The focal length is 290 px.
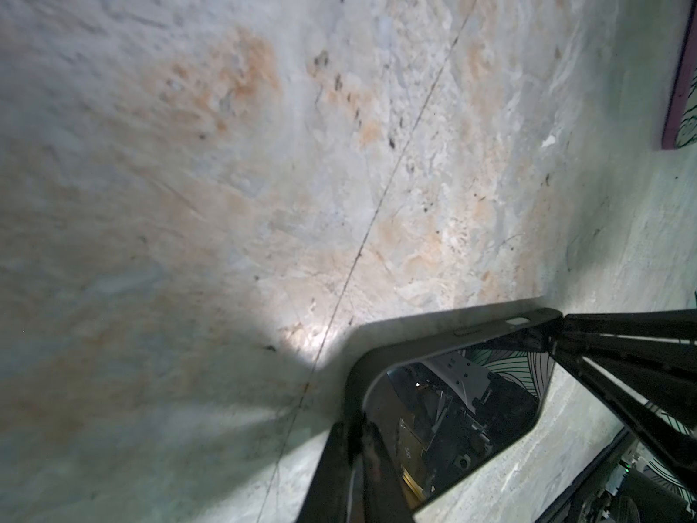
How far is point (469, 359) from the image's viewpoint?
0.401ft

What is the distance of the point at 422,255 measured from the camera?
4.23 inches

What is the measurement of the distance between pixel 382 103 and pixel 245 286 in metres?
0.062

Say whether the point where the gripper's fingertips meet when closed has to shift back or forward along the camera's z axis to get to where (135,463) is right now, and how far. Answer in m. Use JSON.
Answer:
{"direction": "back", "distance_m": 0.023}

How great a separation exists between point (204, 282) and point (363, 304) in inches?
1.92

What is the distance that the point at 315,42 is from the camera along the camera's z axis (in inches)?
2.85

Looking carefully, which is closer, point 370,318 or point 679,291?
point 370,318

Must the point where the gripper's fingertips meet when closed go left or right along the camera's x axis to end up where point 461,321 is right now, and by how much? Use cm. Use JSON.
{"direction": "right", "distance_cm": 5.0}

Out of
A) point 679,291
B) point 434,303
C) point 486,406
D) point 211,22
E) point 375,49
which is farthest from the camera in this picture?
point 679,291

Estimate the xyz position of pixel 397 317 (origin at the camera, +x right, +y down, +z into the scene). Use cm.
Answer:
(1.8, 1.9, 10.7)

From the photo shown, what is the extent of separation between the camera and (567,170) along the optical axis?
152 millimetres

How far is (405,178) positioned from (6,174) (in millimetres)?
89

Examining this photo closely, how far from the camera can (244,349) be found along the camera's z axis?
0.259ft

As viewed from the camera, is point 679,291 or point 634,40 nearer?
point 634,40

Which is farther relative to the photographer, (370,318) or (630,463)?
(630,463)

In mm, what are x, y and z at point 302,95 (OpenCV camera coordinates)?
(-11, -38, 73)

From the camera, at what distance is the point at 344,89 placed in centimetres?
7.9

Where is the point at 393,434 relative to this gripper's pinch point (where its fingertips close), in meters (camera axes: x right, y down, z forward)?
(0.015, 0.005, 0.011)

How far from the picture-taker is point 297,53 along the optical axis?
2.79 inches

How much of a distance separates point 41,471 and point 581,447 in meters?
0.397

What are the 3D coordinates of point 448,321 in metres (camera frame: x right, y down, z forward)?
(0.043, 0.024, 0.124)

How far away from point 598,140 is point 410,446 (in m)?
0.182

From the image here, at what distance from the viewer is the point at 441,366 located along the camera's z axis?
0.112 meters

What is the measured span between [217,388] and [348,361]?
1.61 inches

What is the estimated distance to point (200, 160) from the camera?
2.55 inches

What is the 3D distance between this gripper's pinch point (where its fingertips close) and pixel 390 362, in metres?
0.026

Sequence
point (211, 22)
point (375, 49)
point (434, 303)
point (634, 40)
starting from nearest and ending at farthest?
1. point (211, 22)
2. point (375, 49)
3. point (434, 303)
4. point (634, 40)
